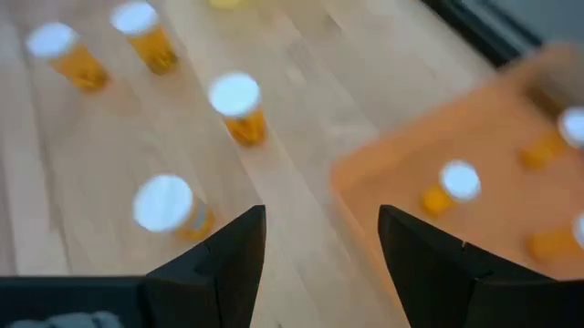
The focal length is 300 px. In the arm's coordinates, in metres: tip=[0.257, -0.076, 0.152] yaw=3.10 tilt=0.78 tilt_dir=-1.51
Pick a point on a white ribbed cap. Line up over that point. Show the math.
White ribbed cap: at (51, 40)
Spot straight below the gripper: (325, 262)
Offset right in the picture ≈ -0.275 m
Offset up in the picture ≈ 0.219 m
Picture right, in the arm's axes = (cos(yaw), sin(yaw)) = (cos(3.10), sin(3.10)) = (-0.999, 0.042)
Picture up, in the arm's axes = (-sin(yaw), cos(yaw)) = (-0.042, -0.999)
Move = offset right × picture right + offset up × picture up = -0.275 × (-0.999, 0.042) + 0.219 × (-0.042, -0.999) = (0.266, -0.230) m
New position = tip + move = (0.257, -0.076) + (0.266, -0.230) = (0.523, -0.306) m
Length of the move = √(0.266² + (-0.230)²) = 0.352 m
Lined up to begin with (within 0.02 m)? 0.352 ≥ 0.02, so no
